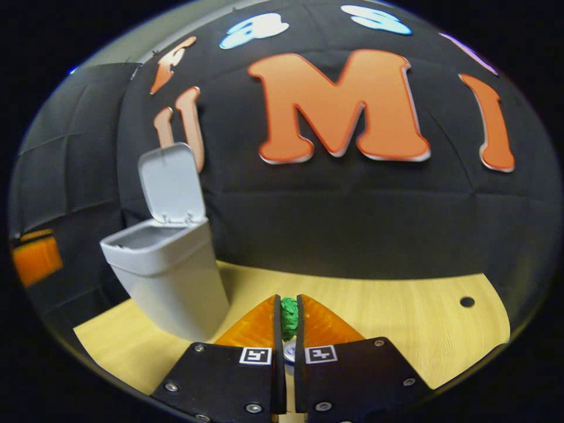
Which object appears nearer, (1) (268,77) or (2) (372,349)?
(2) (372,349)

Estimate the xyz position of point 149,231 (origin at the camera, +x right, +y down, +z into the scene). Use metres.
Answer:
(-0.339, 0.054, 0.396)

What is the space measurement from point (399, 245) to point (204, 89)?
0.685 meters

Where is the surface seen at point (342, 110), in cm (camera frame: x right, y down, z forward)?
(11.4, -21.9, 30.2)

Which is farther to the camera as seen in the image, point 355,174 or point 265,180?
point 265,180

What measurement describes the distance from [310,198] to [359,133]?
191 mm

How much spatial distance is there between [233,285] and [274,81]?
24.46 inches

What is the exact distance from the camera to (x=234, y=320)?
0.372 m

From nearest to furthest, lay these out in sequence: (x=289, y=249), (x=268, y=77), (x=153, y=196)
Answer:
1. (x=268, y=77)
2. (x=153, y=196)
3. (x=289, y=249)

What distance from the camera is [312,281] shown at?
0.506 metres

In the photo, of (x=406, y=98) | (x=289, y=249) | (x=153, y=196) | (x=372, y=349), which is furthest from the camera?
(x=289, y=249)

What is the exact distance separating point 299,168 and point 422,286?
0.493m

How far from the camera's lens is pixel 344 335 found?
0.247ft

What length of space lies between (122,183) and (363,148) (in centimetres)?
76.2

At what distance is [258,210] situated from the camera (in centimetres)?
47.9

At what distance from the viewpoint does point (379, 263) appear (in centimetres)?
42.6

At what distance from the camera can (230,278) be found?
555mm

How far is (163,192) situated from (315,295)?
0.485 metres

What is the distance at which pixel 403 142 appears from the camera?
0.286m

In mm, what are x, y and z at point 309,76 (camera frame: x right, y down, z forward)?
(56, -313, 288)

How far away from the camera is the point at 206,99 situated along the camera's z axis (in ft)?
1.291

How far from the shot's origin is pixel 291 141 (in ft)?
1.201
